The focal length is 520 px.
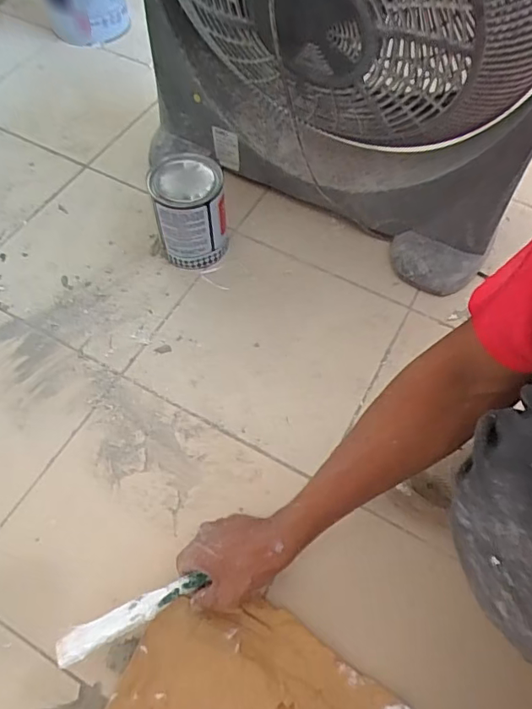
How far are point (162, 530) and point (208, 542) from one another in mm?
114

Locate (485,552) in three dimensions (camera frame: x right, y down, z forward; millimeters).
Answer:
(87, 79, 205)

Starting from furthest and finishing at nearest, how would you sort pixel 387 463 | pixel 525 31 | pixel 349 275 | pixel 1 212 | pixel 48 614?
1. pixel 1 212
2. pixel 349 275
3. pixel 48 614
4. pixel 525 31
5. pixel 387 463

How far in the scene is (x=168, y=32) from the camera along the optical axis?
2.631ft

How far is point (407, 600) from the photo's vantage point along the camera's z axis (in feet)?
1.87

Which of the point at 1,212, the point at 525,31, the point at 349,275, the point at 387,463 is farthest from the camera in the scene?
the point at 1,212

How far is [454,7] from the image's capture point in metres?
0.49

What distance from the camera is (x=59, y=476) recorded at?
2.070ft

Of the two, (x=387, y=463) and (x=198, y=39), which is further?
(x=198, y=39)

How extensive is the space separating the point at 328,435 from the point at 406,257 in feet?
1.01

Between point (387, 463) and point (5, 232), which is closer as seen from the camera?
point (387, 463)

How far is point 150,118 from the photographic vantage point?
1015mm

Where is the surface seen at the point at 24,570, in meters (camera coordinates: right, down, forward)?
(-0.272, 0.243, 0.579)

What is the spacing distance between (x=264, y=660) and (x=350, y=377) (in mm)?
357

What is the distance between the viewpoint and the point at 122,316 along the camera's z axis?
2.493ft

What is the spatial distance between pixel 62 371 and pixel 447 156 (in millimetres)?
621

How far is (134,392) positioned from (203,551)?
26.2 cm

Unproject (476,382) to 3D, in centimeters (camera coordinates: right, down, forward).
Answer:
(16.8, 2.3, 41.2)

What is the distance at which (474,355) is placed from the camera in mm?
406

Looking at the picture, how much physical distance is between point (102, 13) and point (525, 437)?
137.9 cm

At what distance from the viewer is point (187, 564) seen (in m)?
0.53

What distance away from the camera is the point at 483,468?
223 mm

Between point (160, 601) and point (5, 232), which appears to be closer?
point (160, 601)
